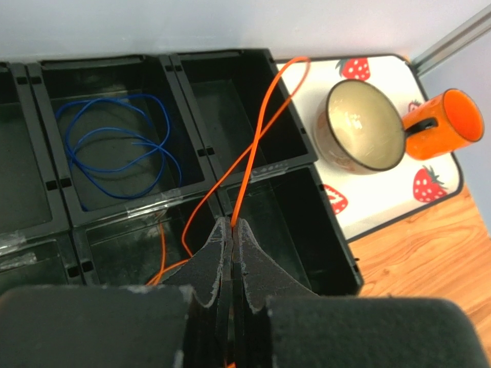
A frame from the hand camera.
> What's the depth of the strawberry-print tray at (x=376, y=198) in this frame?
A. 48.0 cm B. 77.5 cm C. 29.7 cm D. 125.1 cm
A. 48.0 cm
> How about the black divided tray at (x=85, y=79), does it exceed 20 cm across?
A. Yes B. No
B. No
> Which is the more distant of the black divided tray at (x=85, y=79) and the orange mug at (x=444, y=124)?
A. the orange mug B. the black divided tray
A. the orange mug
